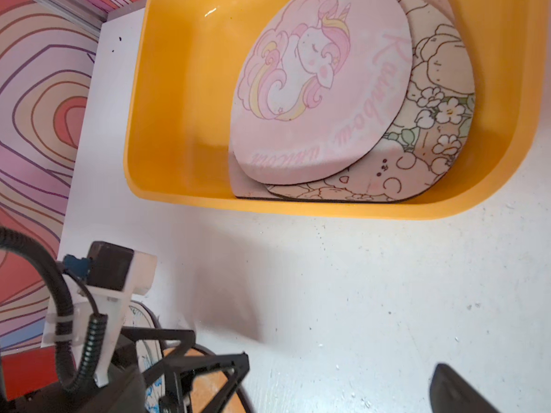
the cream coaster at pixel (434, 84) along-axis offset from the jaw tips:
17 centimetres
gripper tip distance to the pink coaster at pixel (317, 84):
23 centimetres
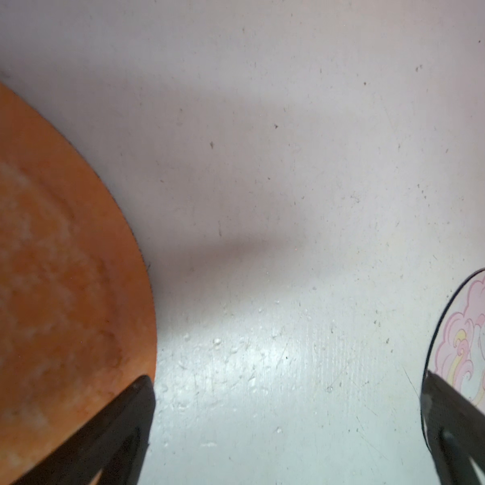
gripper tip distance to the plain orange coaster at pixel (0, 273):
10 centimetres
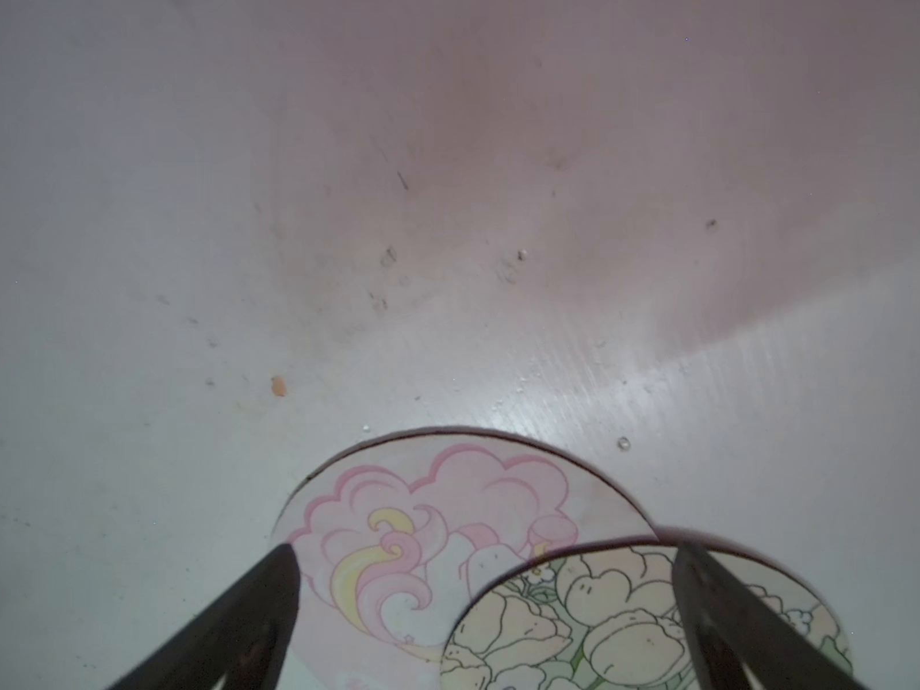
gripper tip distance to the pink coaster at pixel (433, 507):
7 centimetres
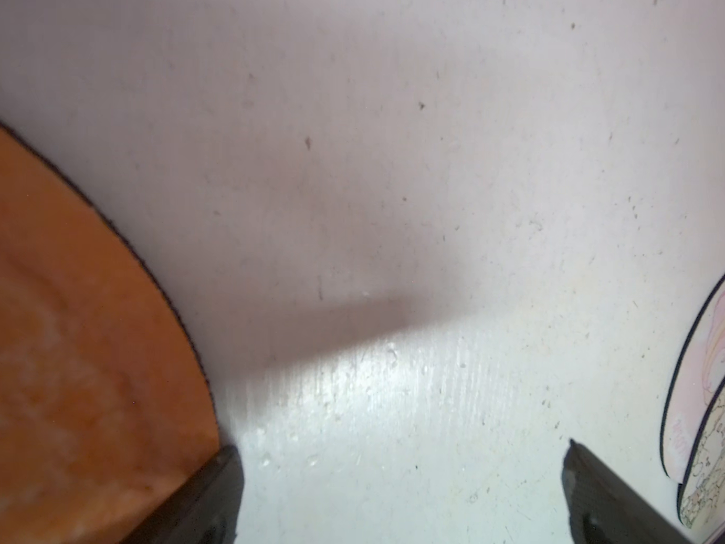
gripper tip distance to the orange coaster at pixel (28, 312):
9 centimetres
